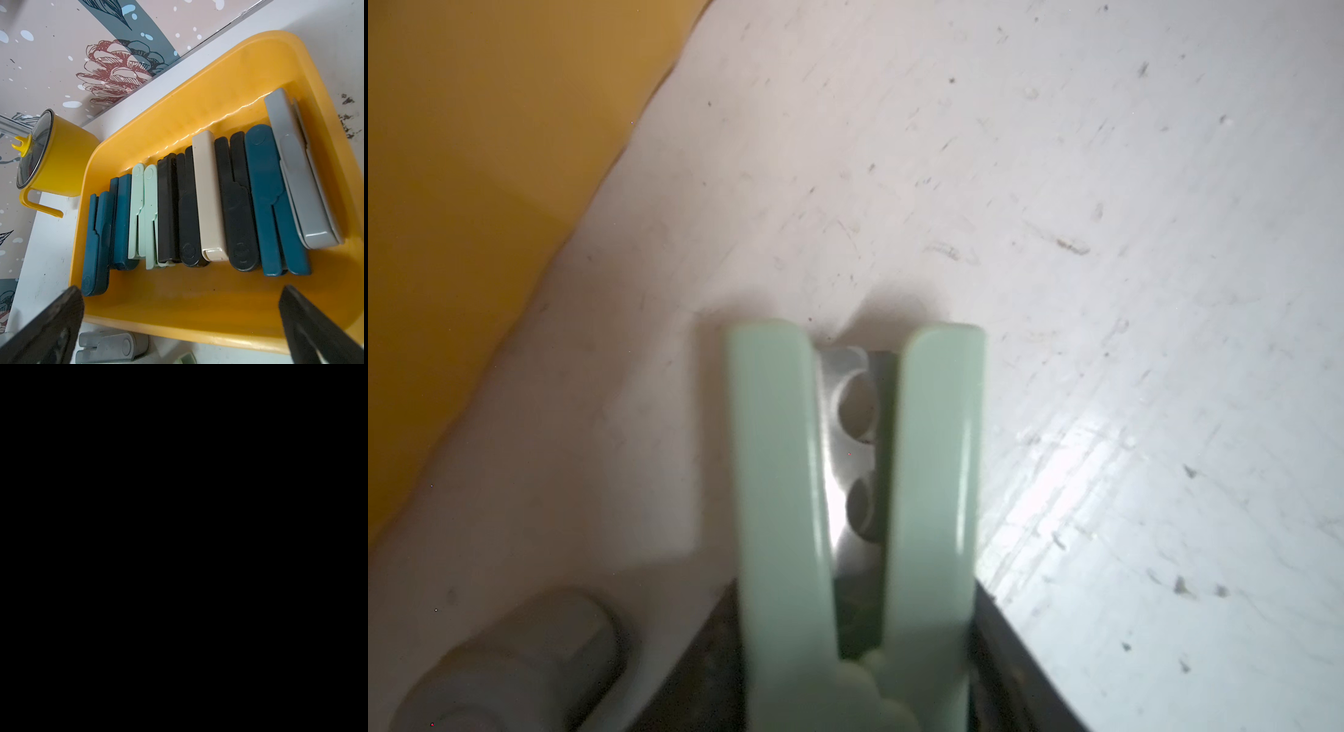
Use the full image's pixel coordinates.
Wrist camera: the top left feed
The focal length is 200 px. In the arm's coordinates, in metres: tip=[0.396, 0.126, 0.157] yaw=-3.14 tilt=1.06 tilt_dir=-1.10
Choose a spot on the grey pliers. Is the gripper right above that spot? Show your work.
Grey pliers: at (108, 345)
Going straight down, the gripper lands at: (275, 288)
Offset right in the image: about -0.223 m
Offset up in the image: about -0.071 m
Image right, in the arm's axes = (cos(yaw), sin(yaw)) = (cos(-3.14), sin(-3.14)) = (-1.000, -0.002)
Image up, in the arm's axes = (-sin(yaw), cos(yaw)) = (0.002, -1.000)
Move = offset right * image right + offset up * image up = -0.223 * (-1.000, -0.002) + (-0.071) * (0.002, -1.000) = (0.223, 0.071) m
New position = tip + move = (0.396, 0.126) + (0.223, 0.071) = (0.619, 0.197) m
Length of the move = sqrt(0.223^2 + 0.071^2) = 0.234 m
Lined up (within 0.02 m)? 0.234 >= 0.02, so no
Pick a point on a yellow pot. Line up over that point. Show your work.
Yellow pot: at (57, 157)
Going straight down, the gripper lands at: (275, 288)
Offset right in the image: about -0.350 m
Offset up in the image: about 0.211 m
Image right, in the arm's axes = (cos(yaw), sin(yaw)) = (cos(-3.14), sin(-3.14)) = (-1.000, -0.002)
Image up, in the arm's axes = (-sin(yaw), cos(yaw)) = (0.002, -1.000)
Move = offset right * image right + offset up * image up = -0.350 * (-1.000, -0.002) + 0.211 * (0.002, -1.000) = (0.350, -0.210) m
New position = tip + move = (0.396, 0.126) + (0.350, -0.210) = (0.746, -0.084) m
Length of the move = sqrt(0.350^2 + (-0.210)^2) = 0.408 m
Already lined up (within 0.02 m)? 0.408 >= 0.02, so no
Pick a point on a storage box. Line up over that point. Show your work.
Storage box: at (206, 94)
Going straight down, the gripper lands at: (275, 288)
Offset right in the image: about -0.030 m
Offset up in the image: about 0.202 m
Image right, in the arm's axes = (cos(yaw), sin(yaw)) = (cos(-3.14), sin(-3.14)) = (-1.000, -0.002)
Image up, in the arm's axes = (-sin(yaw), cos(yaw)) = (0.002, -1.000)
Move = offset right * image right + offset up * image up = -0.030 * (-1.000, -0.002) + 0.202 * (0.002, -1.000) = (0.030, -0.202) m
New position = tip + move = (0.396, 0.126) + (0.030, -0.202) = (0.426, -0.076) m
Length of the move = sqrt(0.030^2 + (-0.202)^2) = 0.204 m
Already lined up (within 0.02 m)? 0.204 >= 0.02, so no
